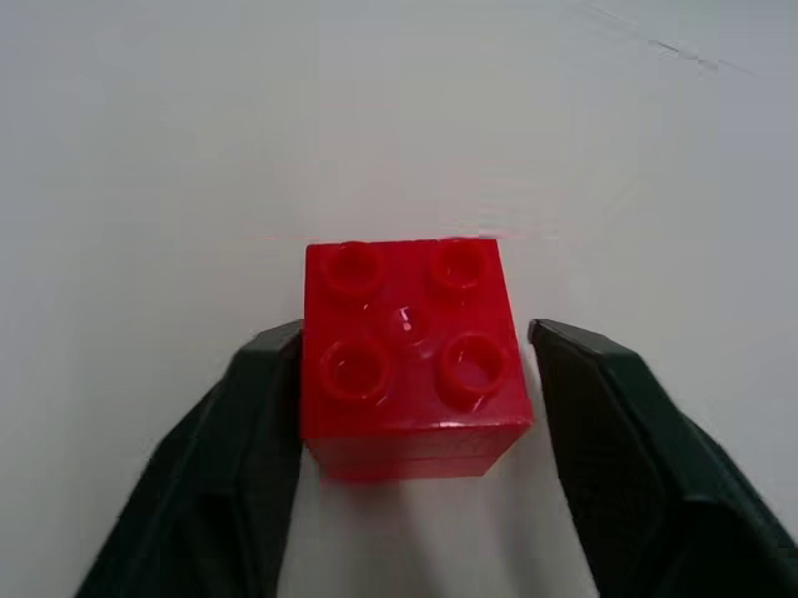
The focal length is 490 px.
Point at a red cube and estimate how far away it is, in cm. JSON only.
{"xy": [414, 389], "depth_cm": 7.6}
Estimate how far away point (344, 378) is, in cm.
7.7
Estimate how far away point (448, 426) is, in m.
0.074
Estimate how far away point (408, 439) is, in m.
0.078
